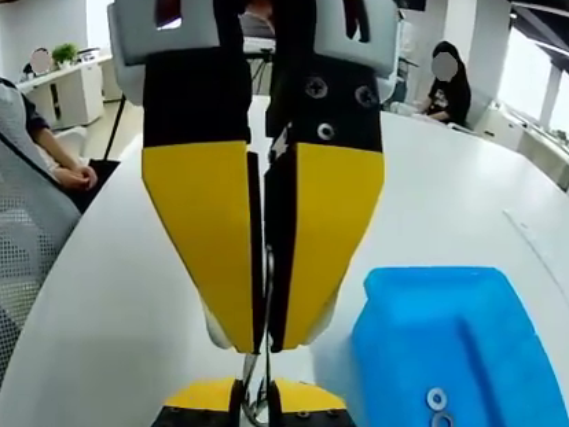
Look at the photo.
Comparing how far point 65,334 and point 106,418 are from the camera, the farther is point 65,334.
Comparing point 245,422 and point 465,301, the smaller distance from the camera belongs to point 245,422.
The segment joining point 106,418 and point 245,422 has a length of 3 inches.
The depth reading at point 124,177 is 12 inches.
